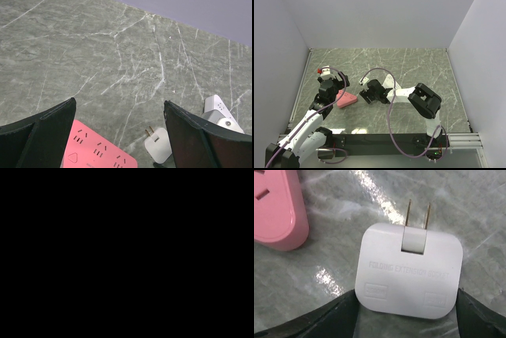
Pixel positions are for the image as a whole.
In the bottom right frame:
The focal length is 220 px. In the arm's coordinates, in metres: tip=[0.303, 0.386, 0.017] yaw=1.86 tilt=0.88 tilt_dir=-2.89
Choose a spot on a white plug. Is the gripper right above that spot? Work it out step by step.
White plug: at (408, 271)
Going straight down, the gripper lands at: (405, 295)
Gap right in the picture ≈ 0.002 m
Gap up in the picture ≈ 0.016 m
Picture right, in the arm's axes = (cos(yaw), sin(yaw)) = (cos(1.86), sin(1.86)) = (-0.285, 0.958)
Picture up, in the arm's axes = (-sin(yaw), cos(yaw)) = (-0.958, -0.285)
Move = gap right × picture right + gap up × picture up = 0.002 × (-0.285, 0.958) + 0.016 × (-0.958, -0.285) = (-0.016, -0.003) m
Goal = tip + move = (0.303, 0.386) + (-0.016, -0.003) = (0.287, 0.383) m
Length of the move = √((-0.016)² + (-0.003)²) = 0.016 m
Lined up (within 0.02 m)? 0.016 < 0.02, so yes
